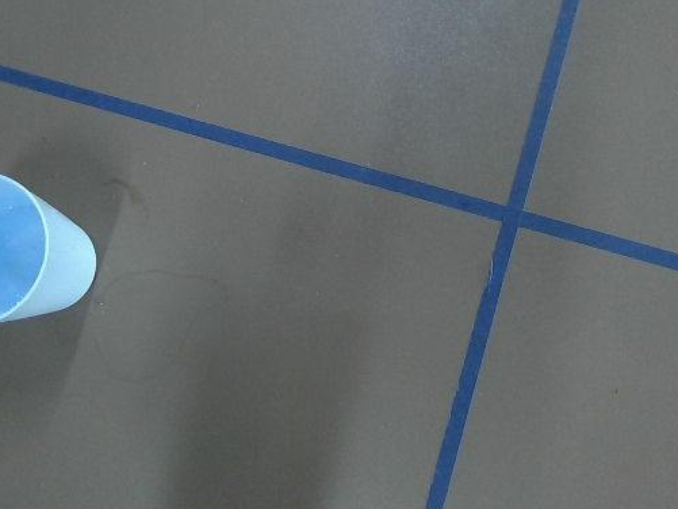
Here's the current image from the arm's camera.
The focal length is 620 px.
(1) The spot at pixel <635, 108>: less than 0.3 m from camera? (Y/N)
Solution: N
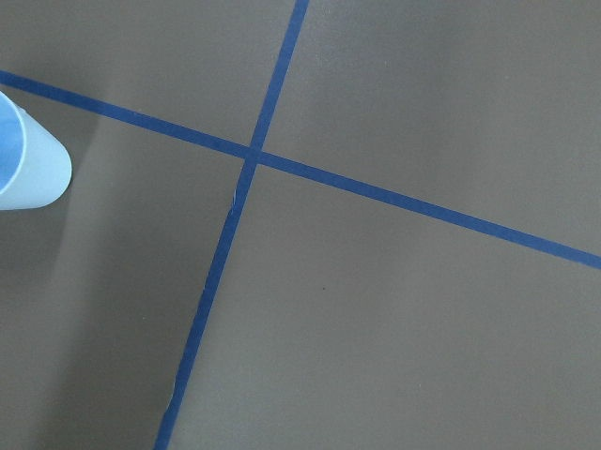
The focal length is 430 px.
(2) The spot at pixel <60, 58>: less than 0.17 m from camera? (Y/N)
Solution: N
